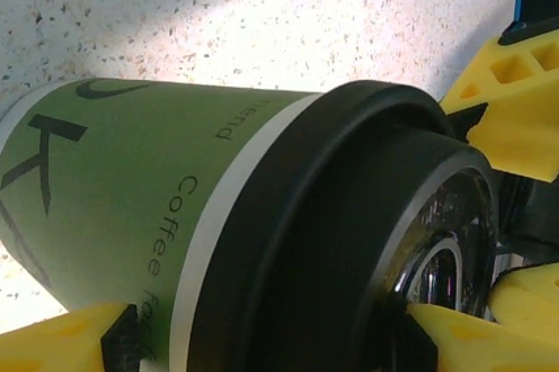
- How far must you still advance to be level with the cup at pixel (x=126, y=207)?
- 1.5 cm
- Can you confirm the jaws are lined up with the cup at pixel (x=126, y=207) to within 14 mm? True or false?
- false
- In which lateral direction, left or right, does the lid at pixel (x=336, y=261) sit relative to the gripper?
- right
